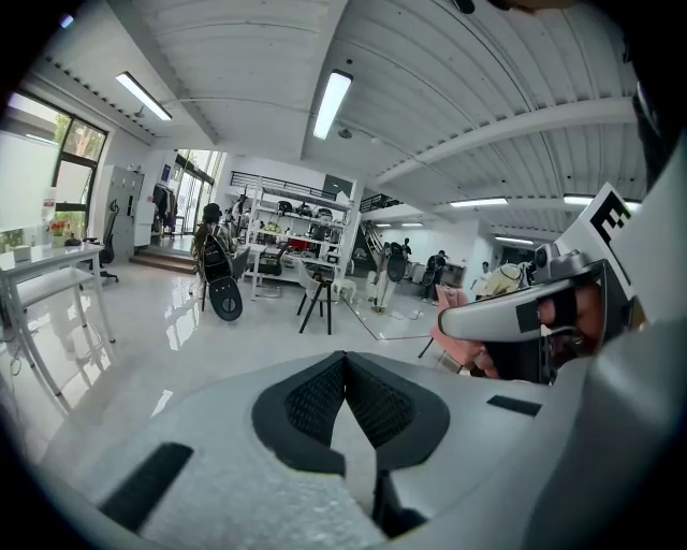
How far is the surface at (333, 131) from the surface at (300, 141)? (in m) about 0.66 m
Say whether the surface at (438, 360) is located less than 3 m from the camera that shot this. Write 1 for yes and 0 for no. 1
Could you figure out which of the surface at (390, 288) and the surface at (221, 239) is farther away? the surface at (390, 288)
is the surface at (459, 269) behind the surface at (333, 131) depth-wise
Write 1 for yes and 0 for no. 1
Depth-wise, which is further back, the surface at (457, 214) or the surface at (300, 141)? the surface at (457, 214)
Give the 3D distance separating the surface at (457, 214) and the surface at (459, 269). (in m) about 1.72 m
